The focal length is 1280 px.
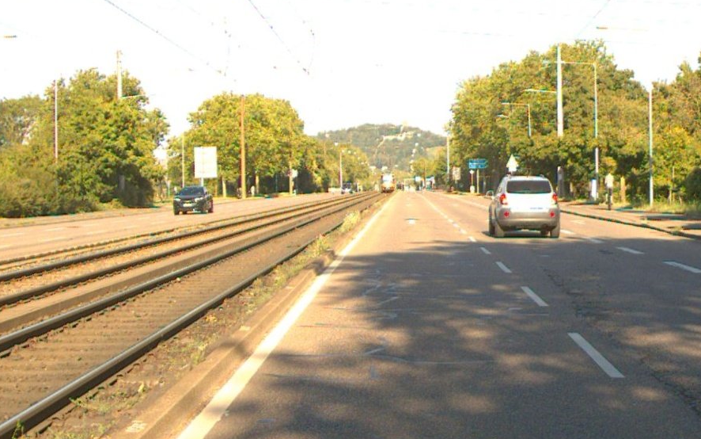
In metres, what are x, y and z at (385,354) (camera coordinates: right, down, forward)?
(0.33, 1.19, 11.87)

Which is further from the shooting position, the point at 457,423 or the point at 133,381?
the point at 133,381

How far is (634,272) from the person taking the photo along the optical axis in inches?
864

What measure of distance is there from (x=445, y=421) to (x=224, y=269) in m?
18.1

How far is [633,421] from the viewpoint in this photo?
8.41 metres

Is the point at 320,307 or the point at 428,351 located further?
the point at 320,307

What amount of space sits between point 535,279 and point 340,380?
10582 millimetres

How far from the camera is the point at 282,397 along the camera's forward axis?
9519 mm

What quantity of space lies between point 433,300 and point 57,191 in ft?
206

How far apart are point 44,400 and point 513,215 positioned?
990 inches

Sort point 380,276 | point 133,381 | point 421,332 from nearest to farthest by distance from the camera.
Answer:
point 133,381 → point 421,332 → point 380,276

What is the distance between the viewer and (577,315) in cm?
1514

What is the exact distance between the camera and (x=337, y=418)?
8734 mm

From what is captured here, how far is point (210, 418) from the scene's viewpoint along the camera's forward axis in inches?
345

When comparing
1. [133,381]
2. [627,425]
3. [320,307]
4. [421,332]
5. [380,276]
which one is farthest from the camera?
[380,276]

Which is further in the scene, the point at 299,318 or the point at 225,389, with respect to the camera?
the point at 299,318

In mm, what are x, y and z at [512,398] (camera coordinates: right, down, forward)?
(1204, 1268, 9462)

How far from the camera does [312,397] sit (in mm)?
9642

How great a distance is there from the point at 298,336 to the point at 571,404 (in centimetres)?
467

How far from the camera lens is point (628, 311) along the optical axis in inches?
612

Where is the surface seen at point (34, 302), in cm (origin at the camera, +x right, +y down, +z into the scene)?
(-463, 115, 1926)

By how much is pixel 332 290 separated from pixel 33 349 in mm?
6122

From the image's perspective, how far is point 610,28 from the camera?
202 ft
